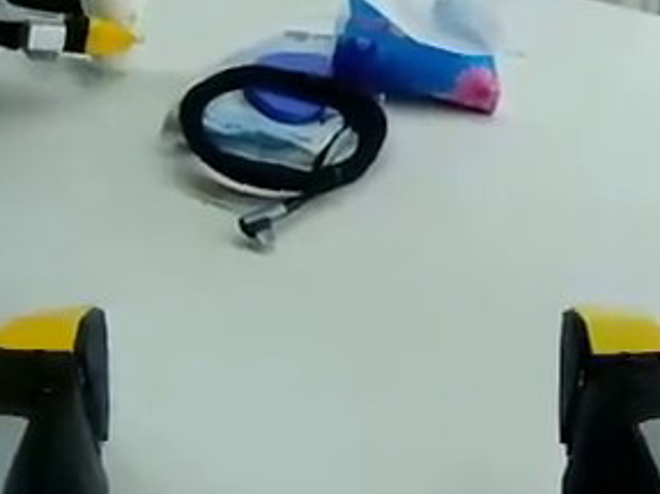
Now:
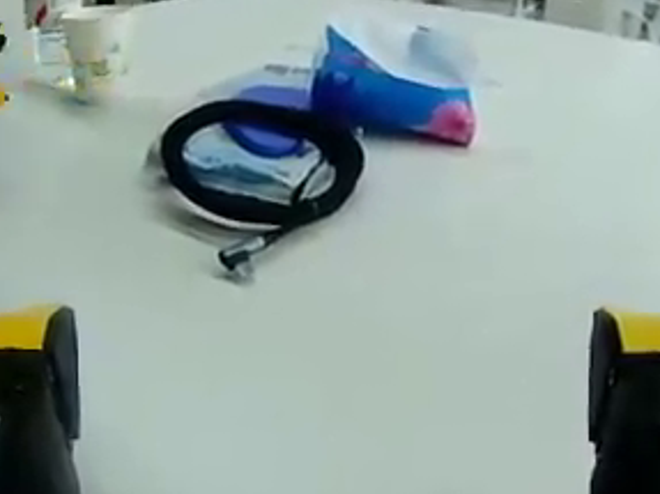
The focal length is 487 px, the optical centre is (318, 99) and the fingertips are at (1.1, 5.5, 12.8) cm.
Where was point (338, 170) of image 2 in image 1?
[361, 136]
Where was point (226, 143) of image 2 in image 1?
[246, 109]
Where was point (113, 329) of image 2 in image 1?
[132, 298]
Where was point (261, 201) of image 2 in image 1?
[282, 167]
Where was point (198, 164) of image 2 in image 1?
[218, 130]
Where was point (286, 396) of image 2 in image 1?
[308, 370]
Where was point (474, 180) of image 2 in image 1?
[497, 148]
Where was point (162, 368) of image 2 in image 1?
[180, 341]
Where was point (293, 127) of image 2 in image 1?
[314, 93]
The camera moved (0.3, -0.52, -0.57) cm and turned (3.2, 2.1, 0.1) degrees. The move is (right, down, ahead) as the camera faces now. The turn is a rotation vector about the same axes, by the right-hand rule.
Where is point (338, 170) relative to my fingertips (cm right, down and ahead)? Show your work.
Same point in image 1: (361, 136)
Lens distortion: small
Corrected for the turn = (361, 136) rotated by (-3.2, -2.1, -0.1) degrees = (343, 163)
Disparity in y = 163 - 170 = -7 px, too small to triangulate
Depth ≈ 31.5 cm
Right of the camera = (x - centre x) * depth / focal length = (338 - 318) * 31.5 / 487 = 1.3 cm
Down from the camera = (y - centre y) * depth / focal length = (170 - 99) * 31.5 / 487 = 4.6 cm
Offset = (right, down, depth) - fingertips = (1.3, 4.6, 31.5) - (1.1, 5.5, 12.8) = (0.2, -0.9, 18.7) cm
Would closing now pinch that exact spot? no
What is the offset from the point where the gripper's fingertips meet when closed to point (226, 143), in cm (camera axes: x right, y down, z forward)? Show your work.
Same point in image 1: (246, 109)
Lens distortion: small
Corrected for the turn = (246, 109) rotated by (-3.2, -2.1, -0.1) degrees = (227, 137)
Disparity in y = 137 - 143 = -6 px, too small to triangulate
Depth ≈ 33.6 cm
Right of the camera = (x - centre x) * depth / focal length = (226 - 318) * 33.6 / 487 = -6.3 cm
Down from the camera = (y - centre y) * depth / focal length = (143 - 99) * 33.6 / 487 = 3.0 cm
Offset = (right, down, depth) - fingertips = (-6.3, 3.0, 33.6) - (1.1, 5.5, 12.8) = (-7.4, -2.5, 20.8) cm
Would closing now pinch that exact spot? no
